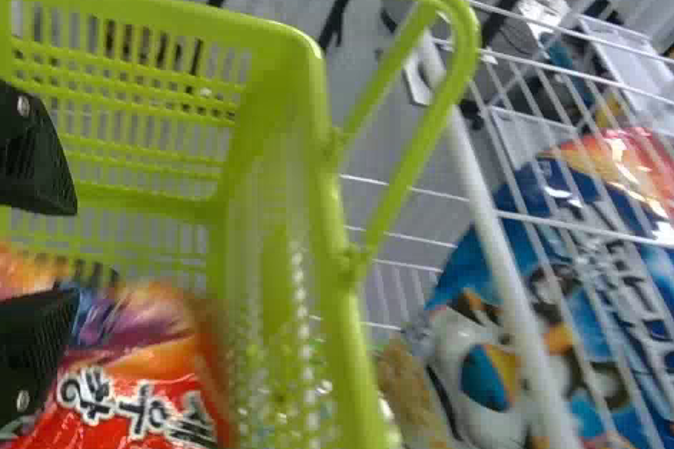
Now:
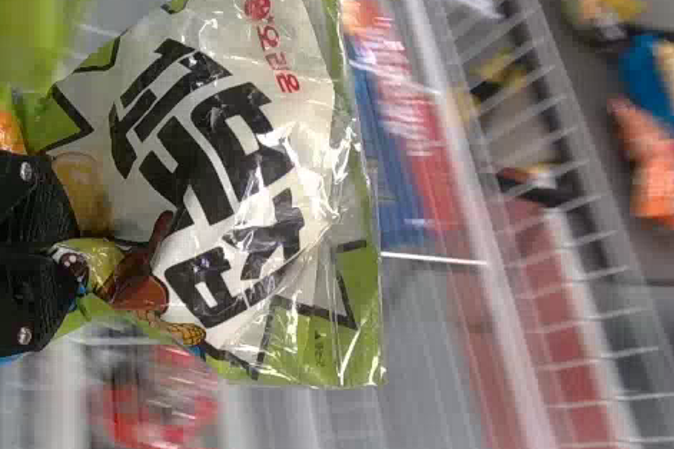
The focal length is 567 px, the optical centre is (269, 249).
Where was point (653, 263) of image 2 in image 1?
out of view
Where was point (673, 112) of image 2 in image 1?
out of view
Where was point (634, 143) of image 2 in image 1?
out of view
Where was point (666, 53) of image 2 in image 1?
out of view
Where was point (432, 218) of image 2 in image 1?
out of view
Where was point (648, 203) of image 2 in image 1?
out of view
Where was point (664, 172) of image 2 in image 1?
out of view
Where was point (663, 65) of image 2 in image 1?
out of view
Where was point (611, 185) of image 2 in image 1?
out of view
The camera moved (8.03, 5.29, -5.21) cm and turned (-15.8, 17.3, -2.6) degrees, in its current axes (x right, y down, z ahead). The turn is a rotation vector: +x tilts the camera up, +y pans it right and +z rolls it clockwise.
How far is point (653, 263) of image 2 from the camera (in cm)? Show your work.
Match in image 1: out of view, so can't triangulate
Estimated depth ≈ 106.2 cm
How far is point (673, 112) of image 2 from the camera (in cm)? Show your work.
Match in image 1: out of view, so can't triangulate
Estimated depth ≈ 128.8 cm
